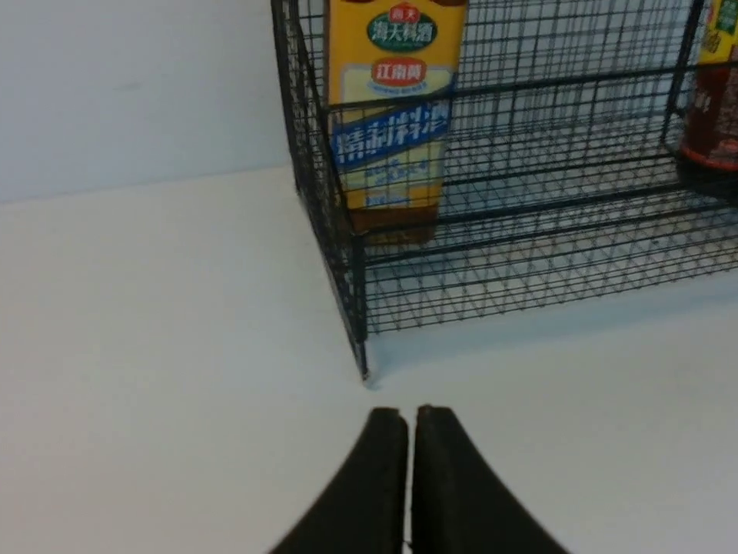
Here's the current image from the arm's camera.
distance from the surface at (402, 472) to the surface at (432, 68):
13 inches.
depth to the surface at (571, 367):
17 inches.
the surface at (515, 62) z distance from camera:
24 inches.
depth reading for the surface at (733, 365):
17 inches.
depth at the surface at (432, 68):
15 inches.
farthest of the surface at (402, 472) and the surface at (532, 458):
The surface at (532, 458).
